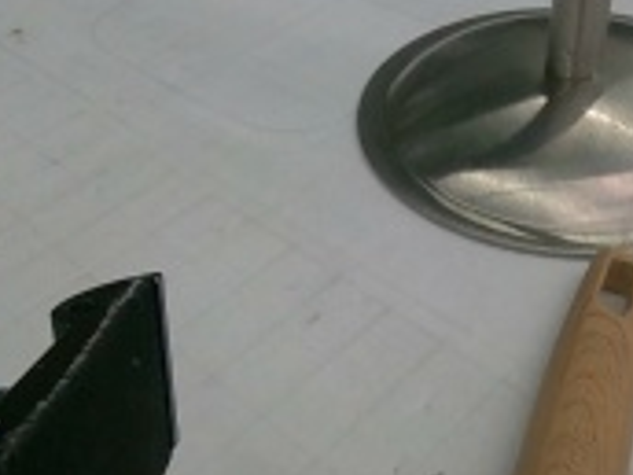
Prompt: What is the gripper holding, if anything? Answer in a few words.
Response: Nothing that can be seen

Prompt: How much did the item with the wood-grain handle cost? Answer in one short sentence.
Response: I can't tell its price from the photo.

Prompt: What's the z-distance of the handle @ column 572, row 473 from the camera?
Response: Looks like 15.6 cm.

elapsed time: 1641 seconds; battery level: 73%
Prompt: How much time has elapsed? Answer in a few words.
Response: 1641 seconds

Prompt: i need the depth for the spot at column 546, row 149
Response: Somewhere near 25.4 cm.

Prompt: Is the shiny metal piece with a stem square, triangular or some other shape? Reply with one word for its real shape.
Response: Round

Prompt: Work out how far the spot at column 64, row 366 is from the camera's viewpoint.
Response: I'd estimate 7.9 cm.

